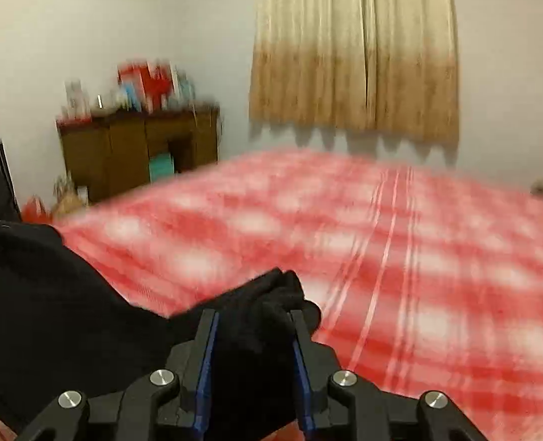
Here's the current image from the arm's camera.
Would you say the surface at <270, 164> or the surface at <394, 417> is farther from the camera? The surface at <270, 164>
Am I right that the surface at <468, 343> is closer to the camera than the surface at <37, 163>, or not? Yes
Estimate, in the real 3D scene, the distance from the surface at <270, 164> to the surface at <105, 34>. 1866 millimeters
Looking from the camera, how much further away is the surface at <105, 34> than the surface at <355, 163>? 577 millimeters
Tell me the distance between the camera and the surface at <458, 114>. 1672 millimeters
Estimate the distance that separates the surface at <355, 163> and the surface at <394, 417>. 1204 millimeters
